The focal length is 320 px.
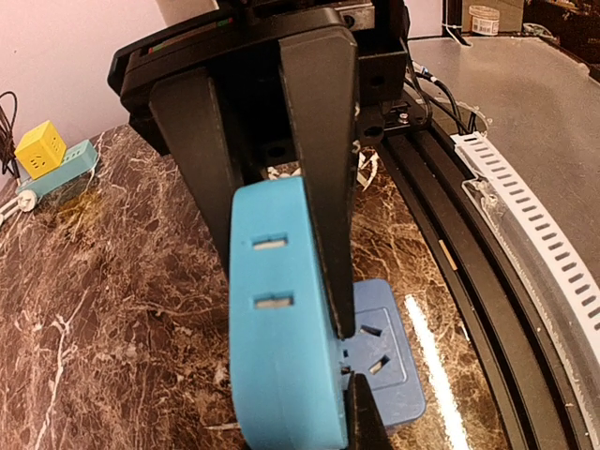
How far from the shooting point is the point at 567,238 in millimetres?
205

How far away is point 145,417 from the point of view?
6.6 centimetres

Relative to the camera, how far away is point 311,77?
7.2 centimetres

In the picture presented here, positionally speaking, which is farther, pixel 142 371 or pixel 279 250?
pixel 142 371

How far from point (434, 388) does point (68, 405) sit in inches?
10.88

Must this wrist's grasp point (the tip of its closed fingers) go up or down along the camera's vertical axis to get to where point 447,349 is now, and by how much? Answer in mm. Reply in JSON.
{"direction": "down", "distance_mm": 25}

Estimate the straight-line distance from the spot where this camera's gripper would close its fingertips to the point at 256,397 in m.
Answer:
0.053

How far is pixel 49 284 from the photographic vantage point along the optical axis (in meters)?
0.284

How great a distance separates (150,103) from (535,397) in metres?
0.248

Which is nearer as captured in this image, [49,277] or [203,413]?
[203,413]

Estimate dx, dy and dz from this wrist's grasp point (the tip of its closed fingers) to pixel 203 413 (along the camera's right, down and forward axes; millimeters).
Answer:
(-61, 69, 90)

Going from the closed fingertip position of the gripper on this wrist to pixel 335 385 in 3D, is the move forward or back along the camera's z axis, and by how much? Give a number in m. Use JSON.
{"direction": "back", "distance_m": 0.042}

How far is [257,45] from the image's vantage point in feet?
0.247

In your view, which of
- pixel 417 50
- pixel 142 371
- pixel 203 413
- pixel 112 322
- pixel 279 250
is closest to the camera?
pixel 279 250

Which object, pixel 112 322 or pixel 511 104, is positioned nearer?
pixel 112 322

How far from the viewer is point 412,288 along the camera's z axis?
215mm

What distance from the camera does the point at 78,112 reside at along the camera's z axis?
0.540m

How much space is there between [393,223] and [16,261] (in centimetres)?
46.6

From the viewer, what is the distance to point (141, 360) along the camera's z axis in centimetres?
21.4

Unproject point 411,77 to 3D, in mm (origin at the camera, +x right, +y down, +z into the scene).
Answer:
(152, -190, 362)

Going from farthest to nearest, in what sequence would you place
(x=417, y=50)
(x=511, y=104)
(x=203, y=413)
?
(x=417, y=50)
(x=511, y=104)
(x=203, y=413)

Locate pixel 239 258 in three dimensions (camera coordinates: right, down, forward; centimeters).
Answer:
(-1.0, 0.6, 6.2)

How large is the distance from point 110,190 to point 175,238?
0.529ft

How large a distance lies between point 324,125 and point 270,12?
0.042 metres

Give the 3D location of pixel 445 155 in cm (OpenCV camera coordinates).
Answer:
(15.6, -7.2, 29.7)

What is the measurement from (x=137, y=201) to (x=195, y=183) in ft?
1.011

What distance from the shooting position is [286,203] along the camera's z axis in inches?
2.66
